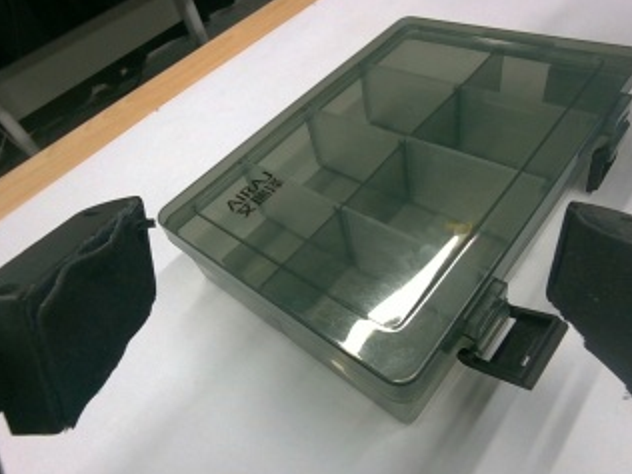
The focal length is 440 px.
does the spot at (231, 191) sit further than 0.08 m away from the lens yes
distance the spot at (513, 67) and the spot at (231, 191)
Measure in metres. Number only. 0.157
Is the spot at (67, 23) farther from the camera than the spot at (265, 97)? yes
Report the depth value at the spot at (165, 323). Measure in metres. Number only. 0.212
